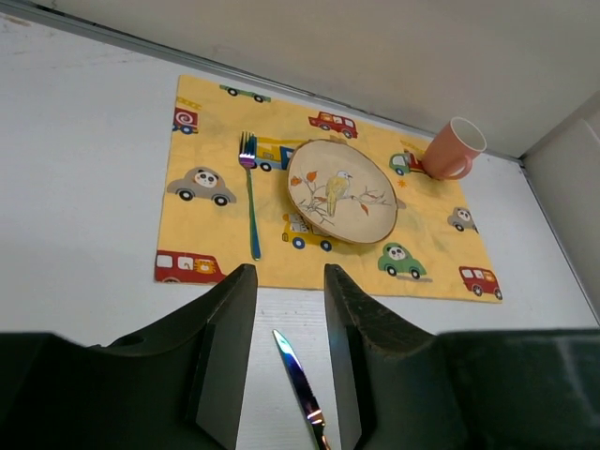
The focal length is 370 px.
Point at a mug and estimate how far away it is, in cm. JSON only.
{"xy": [451, 154], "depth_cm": 66.8}
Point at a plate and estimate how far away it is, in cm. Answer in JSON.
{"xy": [338, 189], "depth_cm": 59.4}
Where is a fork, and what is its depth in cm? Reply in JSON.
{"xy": [247, 157], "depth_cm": 56.2}
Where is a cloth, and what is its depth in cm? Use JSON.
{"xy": [432, 257], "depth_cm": 61.0}
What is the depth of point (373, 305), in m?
0.10
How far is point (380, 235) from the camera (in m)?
0.57
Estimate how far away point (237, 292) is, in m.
0.11
